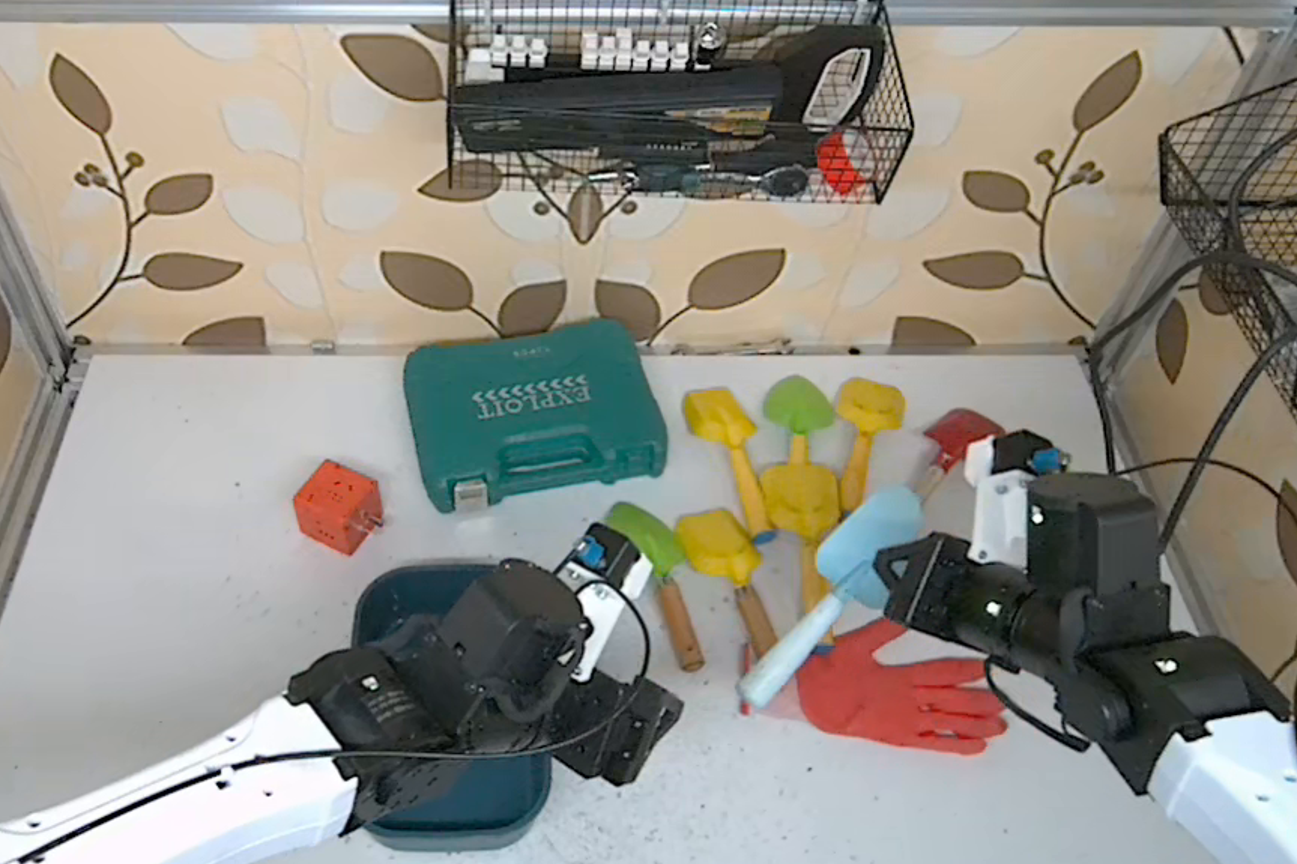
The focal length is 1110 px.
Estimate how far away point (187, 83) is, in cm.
101.5
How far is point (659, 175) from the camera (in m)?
0.89
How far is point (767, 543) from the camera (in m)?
1.06
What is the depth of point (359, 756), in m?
0.54
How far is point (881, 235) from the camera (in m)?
1.14
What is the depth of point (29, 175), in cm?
109.5
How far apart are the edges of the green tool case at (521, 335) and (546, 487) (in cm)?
16.8
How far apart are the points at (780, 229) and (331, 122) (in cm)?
46.4
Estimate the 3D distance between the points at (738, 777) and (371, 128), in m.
0.67
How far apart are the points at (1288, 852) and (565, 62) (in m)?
0.68
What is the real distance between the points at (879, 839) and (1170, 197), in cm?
57.6
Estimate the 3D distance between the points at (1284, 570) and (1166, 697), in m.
0.58
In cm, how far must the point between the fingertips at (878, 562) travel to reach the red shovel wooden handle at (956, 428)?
38.8
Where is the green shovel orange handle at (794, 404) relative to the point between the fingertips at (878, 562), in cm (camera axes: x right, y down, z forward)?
2.7, -13.5, 35.3
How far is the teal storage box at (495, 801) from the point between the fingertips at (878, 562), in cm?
33.8
